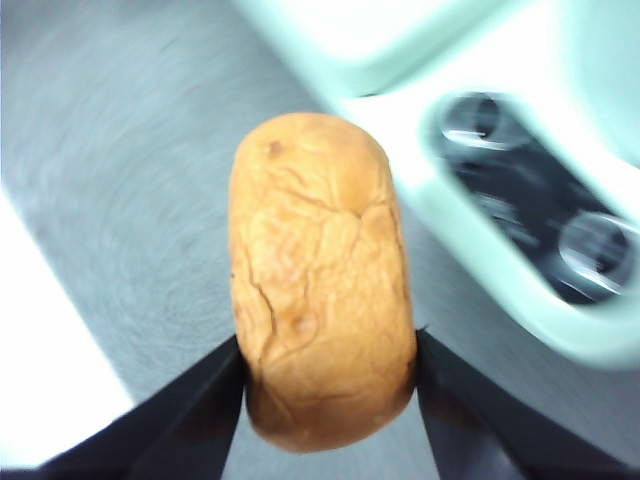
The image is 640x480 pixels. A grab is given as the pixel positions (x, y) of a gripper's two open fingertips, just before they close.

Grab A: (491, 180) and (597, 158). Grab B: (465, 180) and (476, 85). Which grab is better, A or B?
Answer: B

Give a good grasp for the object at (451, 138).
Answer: [[458, 179], [484, 83]]

